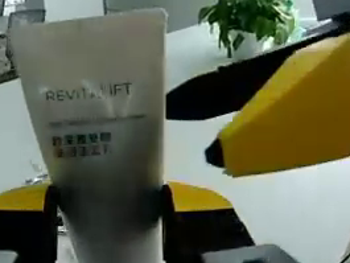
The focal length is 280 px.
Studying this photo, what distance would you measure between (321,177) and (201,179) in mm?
257

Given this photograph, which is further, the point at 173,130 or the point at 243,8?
the point at 243,8

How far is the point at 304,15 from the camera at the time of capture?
211.0 centimetres

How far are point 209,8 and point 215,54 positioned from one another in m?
0.218

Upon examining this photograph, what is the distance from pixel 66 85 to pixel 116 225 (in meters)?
0.063

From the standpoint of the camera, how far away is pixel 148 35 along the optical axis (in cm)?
9.0

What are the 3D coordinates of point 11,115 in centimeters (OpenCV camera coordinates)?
(-49.4, -2.9, 74.8)

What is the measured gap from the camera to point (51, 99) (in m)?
0.091

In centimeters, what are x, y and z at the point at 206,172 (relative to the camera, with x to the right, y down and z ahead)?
(6.7, 8.6, 57.2)

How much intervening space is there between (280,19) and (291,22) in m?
0.093

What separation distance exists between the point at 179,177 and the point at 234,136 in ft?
1.609

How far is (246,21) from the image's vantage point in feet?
3.084

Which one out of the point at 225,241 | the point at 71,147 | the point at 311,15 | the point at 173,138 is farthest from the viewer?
the point at 311,15

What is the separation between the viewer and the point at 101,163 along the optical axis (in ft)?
0.333

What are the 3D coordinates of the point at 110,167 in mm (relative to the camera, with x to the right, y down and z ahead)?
(-24, 14, 103)

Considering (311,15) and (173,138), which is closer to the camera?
(173,138)

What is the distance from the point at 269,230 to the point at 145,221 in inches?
15.42

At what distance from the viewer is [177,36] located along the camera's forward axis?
1444mm

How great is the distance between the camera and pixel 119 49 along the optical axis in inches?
3.50

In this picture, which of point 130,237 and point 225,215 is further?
point 130,237

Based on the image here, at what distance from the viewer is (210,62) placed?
43.18 inches

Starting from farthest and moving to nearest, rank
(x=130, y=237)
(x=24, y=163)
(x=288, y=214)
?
1. (x=24, y=163)
2. (x=288, y=214)
3. (x=130, y=237)

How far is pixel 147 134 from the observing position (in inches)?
4.02
